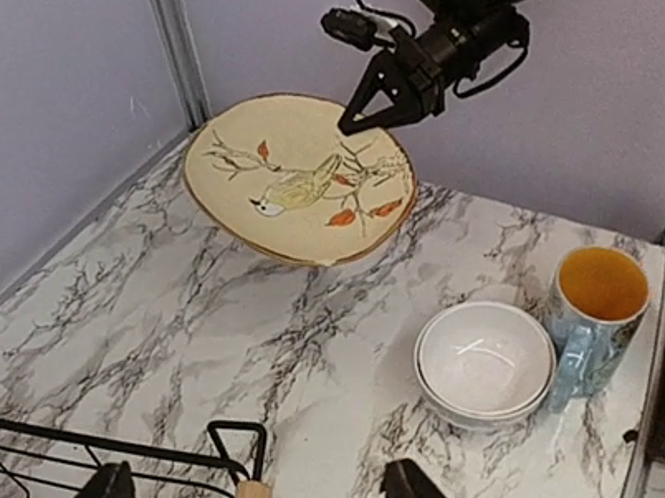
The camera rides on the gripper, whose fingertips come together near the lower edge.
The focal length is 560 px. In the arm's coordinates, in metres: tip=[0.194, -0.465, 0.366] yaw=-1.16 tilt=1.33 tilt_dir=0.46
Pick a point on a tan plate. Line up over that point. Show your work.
Tan plate: pixel (306, 194)
Going straight down, the gripper lands: below the picture
Offset right in the picture: about 0.006 m
Offset up in the picture: about 0.340 m
Picture right, in the arm's axes = (cos(yaw), sin(yaw)) = (cos(-1.16), sin(-1.16)) = (0.399, -0.917)
Picture up, in the arm's axes = (-sin(yaw), cos(yaw)) = (0.917, 0.399)
Move = offset right * picture right + offset up * picture up = 0.006 * (0.399, -0.917) + 0.340 * (0.917, 0.399) = (0.314, 0.130) m
Goal = tip + move = (0.194, -0.465) + (0.314, 0.130) = (0.508, -0.335) m
Distance to move = sqrt(0.314^2 + 0.130^2) = 0.340 m
Lined up to begin with (within 0.02 m)? 0.340 >= 0.02, so no
